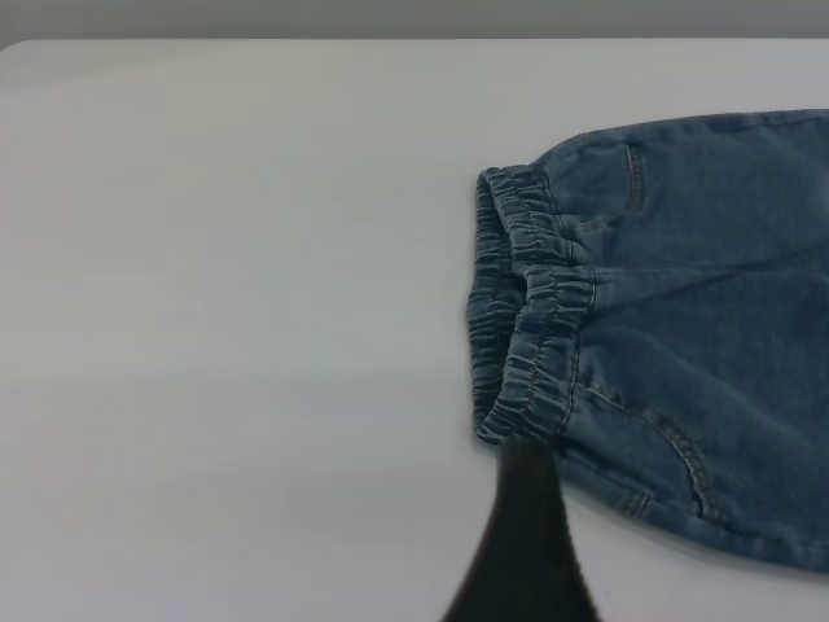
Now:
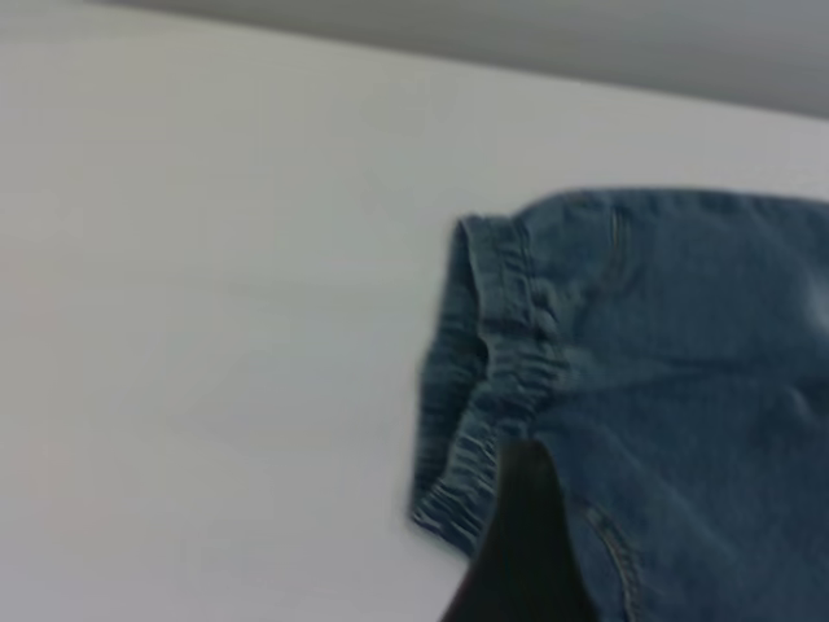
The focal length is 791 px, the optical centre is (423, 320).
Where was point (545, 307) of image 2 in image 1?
[574, 239]
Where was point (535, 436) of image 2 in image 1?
[582, 350]
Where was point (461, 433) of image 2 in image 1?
[511, 354]
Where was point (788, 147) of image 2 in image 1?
[786, 68]
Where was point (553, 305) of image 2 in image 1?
[581, 235]
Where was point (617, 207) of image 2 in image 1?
[629, 142]
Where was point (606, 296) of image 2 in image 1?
[631, 221]
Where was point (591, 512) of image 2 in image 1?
[647, 412]
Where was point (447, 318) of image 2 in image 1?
[482, 261]
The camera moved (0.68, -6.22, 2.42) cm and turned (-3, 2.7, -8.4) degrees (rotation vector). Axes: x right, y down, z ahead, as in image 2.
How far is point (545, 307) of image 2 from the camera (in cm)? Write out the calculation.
In image 1: (574, 239)
Lens distortion: small
With the camera's turn undone = (574, 239) rotated by (3, -2.7, 8.4) degrees = (550, 218)
Parallax in y = 218 - 307 = -89 px
Pixels from centre = 218 - 320 = -102 px
Depth = (focal length * move down - pixels from centre * move ahead) / parallax = (791 * (-6.22) - (-102) * 2.42) / (-89) = (-4920.02 - (-246.84)) / (-89) = -4673.18 / (-89) = 52.5 cm
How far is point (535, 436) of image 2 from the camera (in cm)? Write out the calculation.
In image 1: (582, 350)
Lens distortion: small
With the camera's turn undone = (582, 350) rotated by (3, -2.7, 8.4) degrees = (540, 329)
Parallax in y = 329 - 436 = -107 px
Pixels from centre = 329 - 320 = 9 px
Depth = (focal length * move down - pixels from centre * move ahead) / parallax = (791 * (-6.22) - 9 * 2.42) / (-107) = (-4920.02 - 21.78) / (-107) = -4941.8 / (-107) = 46.2 cm
